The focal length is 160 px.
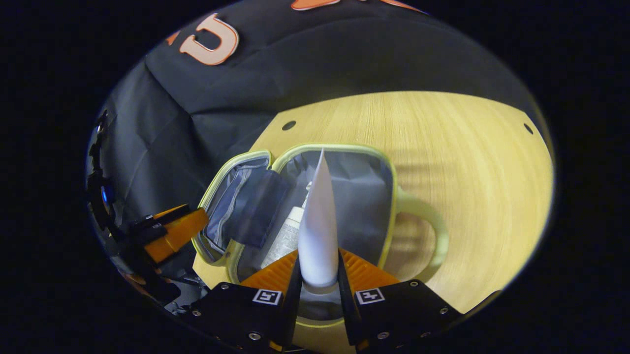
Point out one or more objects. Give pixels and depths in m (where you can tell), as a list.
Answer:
- pale loop handle (442, 243): 0.158 m
- white tube (319, 221)
- pump bottle (287, 236)
- suitcase (345, 146): 0.234 m
- wooden table (467, 162)

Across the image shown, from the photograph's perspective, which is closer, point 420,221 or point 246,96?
point 420,221

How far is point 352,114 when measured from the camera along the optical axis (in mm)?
392

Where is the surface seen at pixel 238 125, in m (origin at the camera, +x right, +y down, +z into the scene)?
(-0.345, -0.282, 0.598)

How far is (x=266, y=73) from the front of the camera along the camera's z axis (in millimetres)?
361

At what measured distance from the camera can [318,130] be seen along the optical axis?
0.41m

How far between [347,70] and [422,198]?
16.13 inches

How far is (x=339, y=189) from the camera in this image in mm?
275

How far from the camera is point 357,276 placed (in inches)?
3.60

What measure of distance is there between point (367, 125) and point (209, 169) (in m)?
0.72

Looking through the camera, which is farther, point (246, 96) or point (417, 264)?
point (246, 96)

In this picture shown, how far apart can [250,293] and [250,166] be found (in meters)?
0.35

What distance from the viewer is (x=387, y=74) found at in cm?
30.9

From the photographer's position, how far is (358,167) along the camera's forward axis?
0.25 metres

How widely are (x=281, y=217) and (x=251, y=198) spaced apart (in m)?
0.06

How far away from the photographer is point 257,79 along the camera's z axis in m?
0.39

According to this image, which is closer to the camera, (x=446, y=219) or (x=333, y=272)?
(x=333, y=272)

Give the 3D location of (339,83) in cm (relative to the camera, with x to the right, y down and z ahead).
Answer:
(6.8, -33.9, 38.9)
